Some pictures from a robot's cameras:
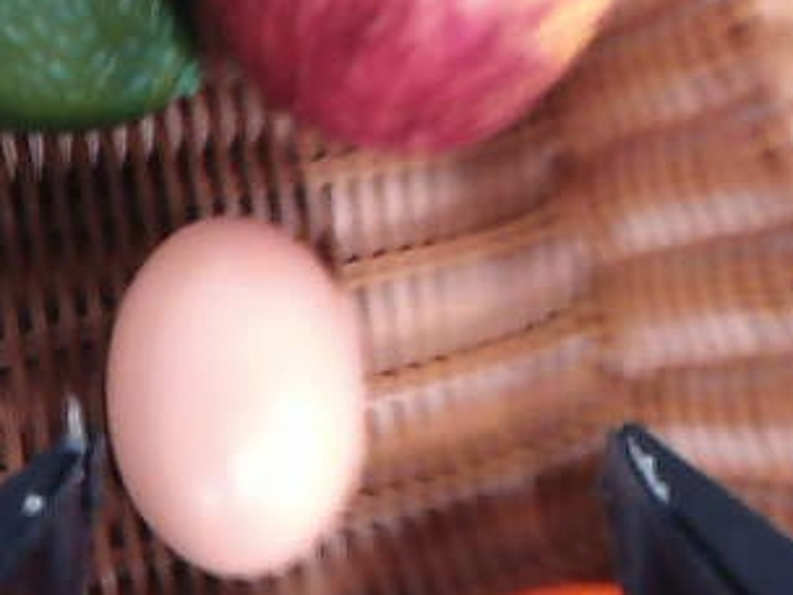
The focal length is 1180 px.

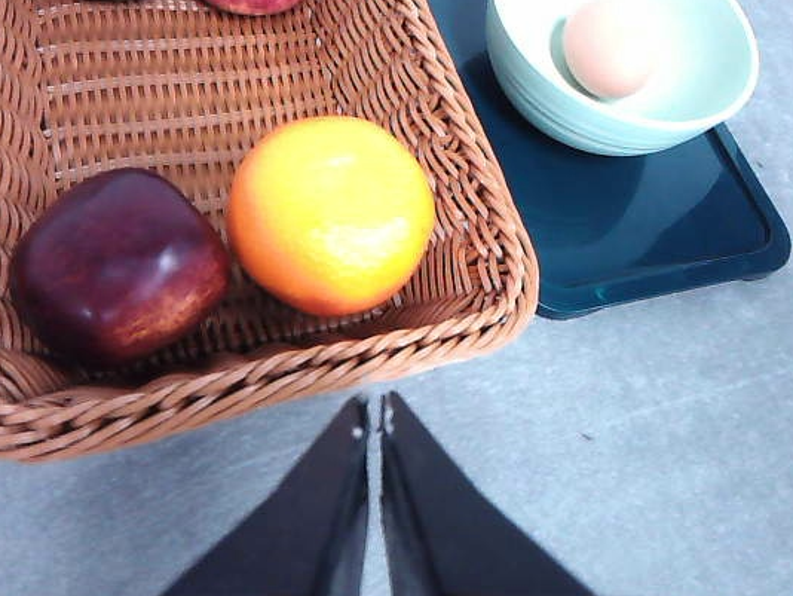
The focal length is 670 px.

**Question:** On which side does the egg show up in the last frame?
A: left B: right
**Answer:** B

